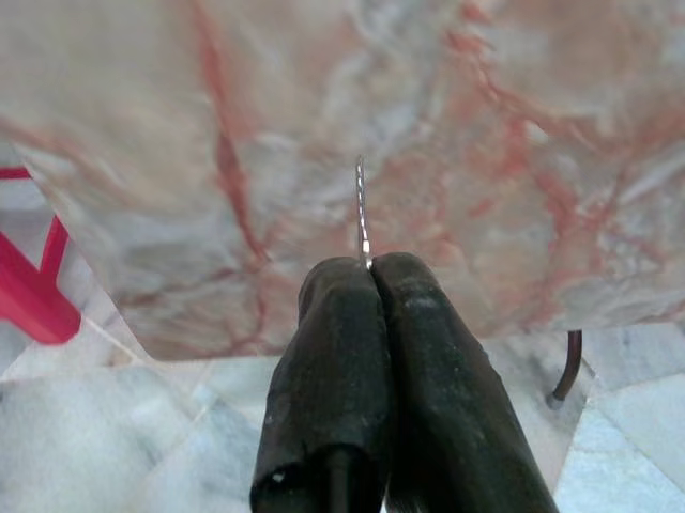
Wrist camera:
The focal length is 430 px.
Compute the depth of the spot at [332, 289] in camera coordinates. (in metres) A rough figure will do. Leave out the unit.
0.07
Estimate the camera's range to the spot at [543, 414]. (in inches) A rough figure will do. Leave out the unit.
30
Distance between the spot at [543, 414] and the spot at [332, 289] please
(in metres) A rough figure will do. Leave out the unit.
0.84
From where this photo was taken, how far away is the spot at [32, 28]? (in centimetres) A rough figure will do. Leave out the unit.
24
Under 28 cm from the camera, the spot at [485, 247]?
No.
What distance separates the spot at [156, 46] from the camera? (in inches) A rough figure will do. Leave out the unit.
10
